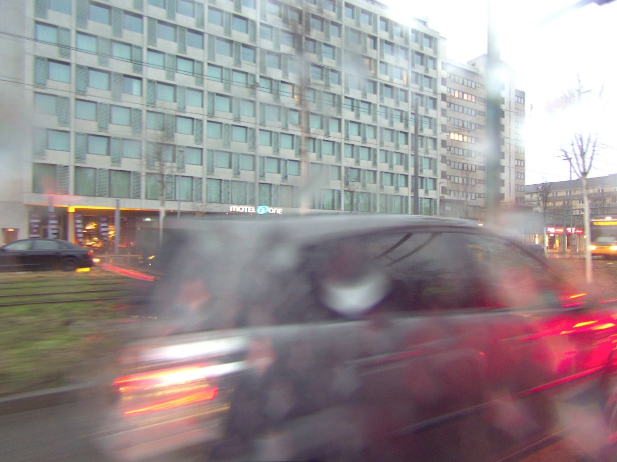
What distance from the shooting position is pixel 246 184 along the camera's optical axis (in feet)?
132

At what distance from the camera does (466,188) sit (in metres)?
26.4

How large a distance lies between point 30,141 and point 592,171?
36.2 m

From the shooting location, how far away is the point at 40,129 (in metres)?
30.1

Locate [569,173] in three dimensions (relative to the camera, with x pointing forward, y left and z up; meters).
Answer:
(12.01, -7.93, 1.70)

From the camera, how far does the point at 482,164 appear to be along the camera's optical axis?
8.93m

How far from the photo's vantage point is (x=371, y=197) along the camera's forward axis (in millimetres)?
49563

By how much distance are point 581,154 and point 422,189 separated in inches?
1721

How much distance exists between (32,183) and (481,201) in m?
34.2

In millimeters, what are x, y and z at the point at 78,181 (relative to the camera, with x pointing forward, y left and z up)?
(31921, 19971, 4171)

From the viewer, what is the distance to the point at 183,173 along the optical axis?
120ft

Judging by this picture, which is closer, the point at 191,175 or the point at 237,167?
the point at 191,175

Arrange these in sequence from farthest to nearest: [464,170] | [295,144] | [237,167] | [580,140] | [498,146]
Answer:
[237,167] > [464,170] > [580,140] > [498,146] > [295,144]

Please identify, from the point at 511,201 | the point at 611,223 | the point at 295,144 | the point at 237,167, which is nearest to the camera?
the point at 295,144

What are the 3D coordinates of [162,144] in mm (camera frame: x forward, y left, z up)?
(15585, 6121, 3489)

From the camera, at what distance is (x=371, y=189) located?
4960cm

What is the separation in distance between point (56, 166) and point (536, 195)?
1581 inches

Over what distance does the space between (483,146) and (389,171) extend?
143 ft

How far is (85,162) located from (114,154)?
248 centimetres

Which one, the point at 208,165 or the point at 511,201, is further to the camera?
the point at 511,201

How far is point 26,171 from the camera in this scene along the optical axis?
1161 inches

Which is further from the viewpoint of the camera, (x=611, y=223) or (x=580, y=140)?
(x=611, y=223)

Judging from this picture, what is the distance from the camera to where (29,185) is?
29622 millimetres
